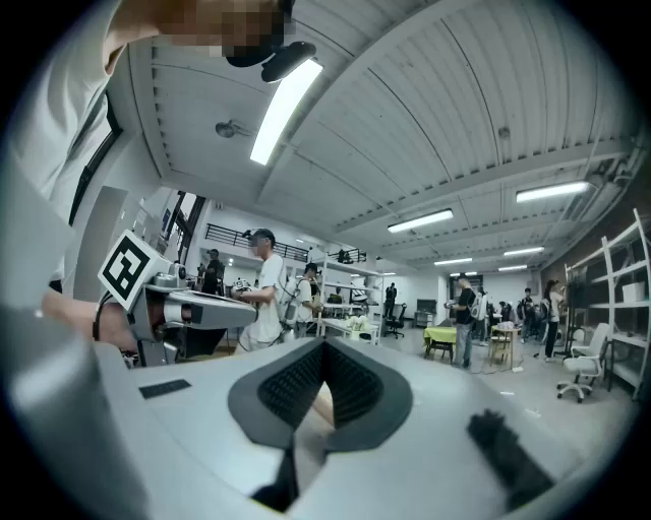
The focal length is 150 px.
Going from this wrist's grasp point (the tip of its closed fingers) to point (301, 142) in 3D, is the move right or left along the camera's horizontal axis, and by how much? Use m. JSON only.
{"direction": "left", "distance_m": 0.346}

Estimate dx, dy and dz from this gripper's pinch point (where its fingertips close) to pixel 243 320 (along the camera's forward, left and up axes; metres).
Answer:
(0.050, 0.094, -0.018)

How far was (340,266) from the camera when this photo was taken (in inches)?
126.28

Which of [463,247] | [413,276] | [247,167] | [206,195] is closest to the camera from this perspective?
[247,167]

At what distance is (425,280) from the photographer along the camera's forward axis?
18.135 feet

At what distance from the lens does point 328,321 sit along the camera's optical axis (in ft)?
8.290

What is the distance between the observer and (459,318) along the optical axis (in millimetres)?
1995

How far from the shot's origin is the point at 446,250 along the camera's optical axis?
4256mm

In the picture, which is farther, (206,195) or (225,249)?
(225,249)

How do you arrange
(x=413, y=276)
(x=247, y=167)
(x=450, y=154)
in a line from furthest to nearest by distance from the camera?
(x=413, y=276)
(x=247, y=167)
(x=450, y=154)

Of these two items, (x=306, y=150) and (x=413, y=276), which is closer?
(x=306, y=150)

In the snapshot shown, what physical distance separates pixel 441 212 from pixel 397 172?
932mm

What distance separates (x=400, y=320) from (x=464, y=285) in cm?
286.4

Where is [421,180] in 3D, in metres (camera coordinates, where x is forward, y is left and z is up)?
(1.896, -1.334, 1.170)

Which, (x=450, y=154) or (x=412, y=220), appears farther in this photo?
(x=412, y=220)

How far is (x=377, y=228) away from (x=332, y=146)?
93.74 inches

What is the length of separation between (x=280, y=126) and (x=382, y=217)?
7.264 feet

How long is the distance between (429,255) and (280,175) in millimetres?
5324

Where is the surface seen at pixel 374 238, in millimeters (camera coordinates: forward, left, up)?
(4227, -1260, 619)

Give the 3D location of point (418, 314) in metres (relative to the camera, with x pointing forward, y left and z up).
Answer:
(5.551, -3.598, -2.237)

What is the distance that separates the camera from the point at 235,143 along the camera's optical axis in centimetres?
151.9

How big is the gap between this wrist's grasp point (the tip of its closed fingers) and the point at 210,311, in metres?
0.120

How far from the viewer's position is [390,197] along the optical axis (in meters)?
2.420

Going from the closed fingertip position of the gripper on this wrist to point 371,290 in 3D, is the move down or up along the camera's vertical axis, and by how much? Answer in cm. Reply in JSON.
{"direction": "down", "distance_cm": 71.3}

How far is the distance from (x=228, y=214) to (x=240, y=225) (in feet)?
2.664

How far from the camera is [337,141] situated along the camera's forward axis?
5.037 feet

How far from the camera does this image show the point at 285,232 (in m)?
7.640
